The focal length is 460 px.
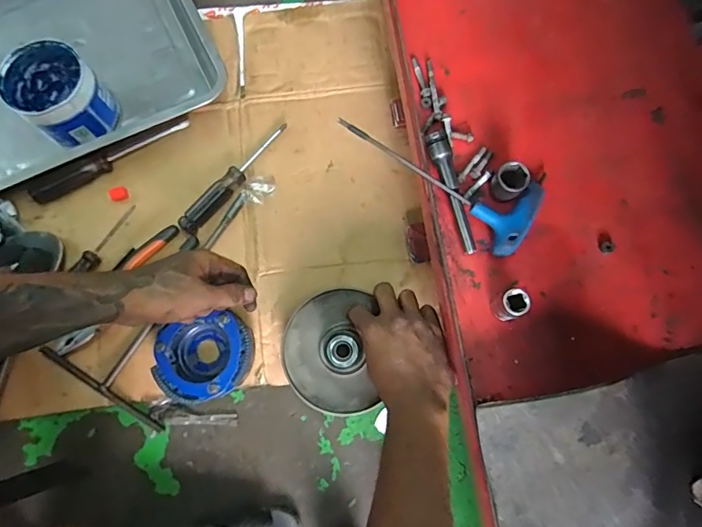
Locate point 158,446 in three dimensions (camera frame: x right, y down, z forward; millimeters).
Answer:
(-230, 218, 550)

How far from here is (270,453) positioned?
54.9 cm

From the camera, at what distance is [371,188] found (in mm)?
601

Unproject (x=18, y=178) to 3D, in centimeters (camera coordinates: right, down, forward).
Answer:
(-40.2, -10.3, 55.7)

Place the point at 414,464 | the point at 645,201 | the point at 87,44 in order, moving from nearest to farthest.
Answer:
1. the point at 414,464
2. the point at 645,201
3. the point at 87,44

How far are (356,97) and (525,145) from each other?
0.850ft

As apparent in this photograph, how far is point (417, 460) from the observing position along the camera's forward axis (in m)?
0.383

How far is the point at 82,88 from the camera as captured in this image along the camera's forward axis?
1.773ft

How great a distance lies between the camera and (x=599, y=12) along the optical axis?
492 millimetres

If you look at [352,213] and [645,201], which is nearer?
[645,201]

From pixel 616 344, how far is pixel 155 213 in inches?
21.43

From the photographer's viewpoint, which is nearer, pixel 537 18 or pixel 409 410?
pixel 409 410

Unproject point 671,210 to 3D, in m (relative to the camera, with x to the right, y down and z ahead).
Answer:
(0.312, -0.052, 0.448)

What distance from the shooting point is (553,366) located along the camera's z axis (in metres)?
0.417

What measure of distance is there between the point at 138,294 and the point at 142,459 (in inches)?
10.11

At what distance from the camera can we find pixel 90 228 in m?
0.601

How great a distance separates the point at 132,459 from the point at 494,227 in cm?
49.4

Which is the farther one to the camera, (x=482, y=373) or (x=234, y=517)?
(x=234, y=517)

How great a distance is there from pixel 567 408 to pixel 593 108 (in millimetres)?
303

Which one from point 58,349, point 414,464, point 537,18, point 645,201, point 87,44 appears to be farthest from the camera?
point 87,44

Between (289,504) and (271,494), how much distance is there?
25 millimetres

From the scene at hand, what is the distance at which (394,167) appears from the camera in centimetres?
60.4

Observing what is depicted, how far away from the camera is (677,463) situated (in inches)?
15.49
